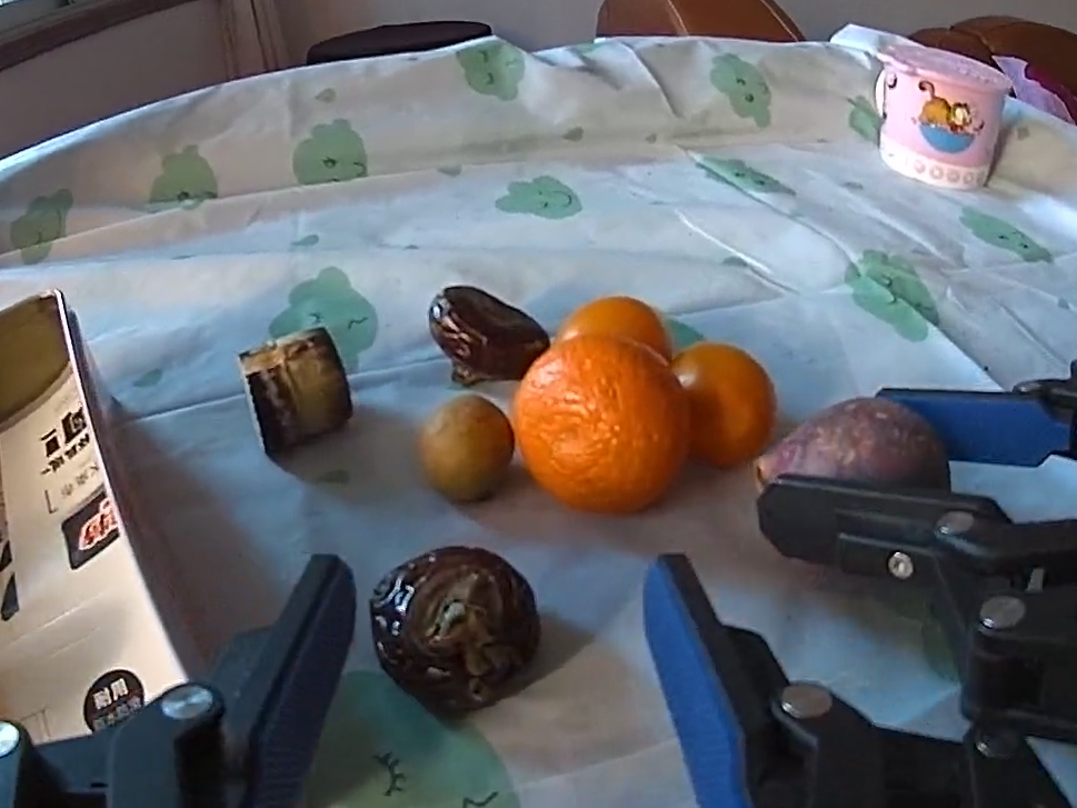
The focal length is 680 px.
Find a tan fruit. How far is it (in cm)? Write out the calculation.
Pixel: (465, 442)
Edges: (465, 396), (465, 501)
Apparent span = 501 − 396 = 105 px
Physical span ≈ 2.8 cm
Distance from the camera = focal length × physical span / apparent span = 680 × 2.8 / 105 = 18.1 cm
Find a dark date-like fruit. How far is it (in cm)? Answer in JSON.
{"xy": [452, 618], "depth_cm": 13.0}
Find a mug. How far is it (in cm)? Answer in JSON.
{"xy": [940, 107], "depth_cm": 34.3}
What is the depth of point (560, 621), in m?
0.153
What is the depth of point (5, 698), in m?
0.131
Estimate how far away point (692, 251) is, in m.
0.296
